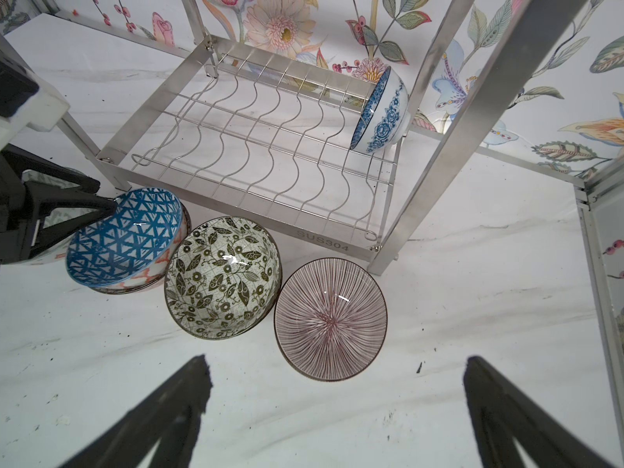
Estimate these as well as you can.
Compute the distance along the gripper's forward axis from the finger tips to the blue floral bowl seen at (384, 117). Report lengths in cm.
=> About 29.5 centimeters
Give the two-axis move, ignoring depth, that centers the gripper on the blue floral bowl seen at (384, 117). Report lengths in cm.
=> Right by 6.9 centimeters and up by 4.7 centimeters
